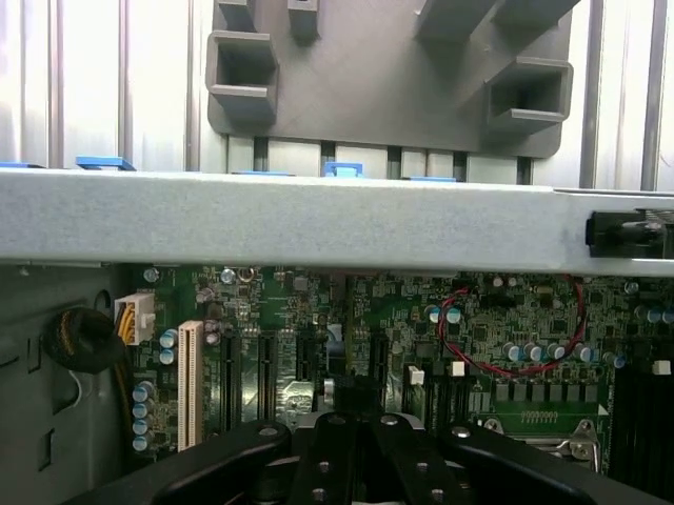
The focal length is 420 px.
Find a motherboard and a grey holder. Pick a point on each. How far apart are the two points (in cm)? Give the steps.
Motherboard: at (277, 330), depth ≈ 23.0 cm
Grey holder: at (434, 74), depth ≈ 24.2 cm
Difference in the image plane ≈ 17.4 cm
Depth difference = 24.2 - 23.0 = 1.2 cm
Total distance = sqrt(difference in the image plane^2 + depth difference^2) = sqrt(17.4^2 + 1.2^2) = 17.4 cm
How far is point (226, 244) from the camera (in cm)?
7.7
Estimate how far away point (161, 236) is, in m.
0.08
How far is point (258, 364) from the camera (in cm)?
23.0
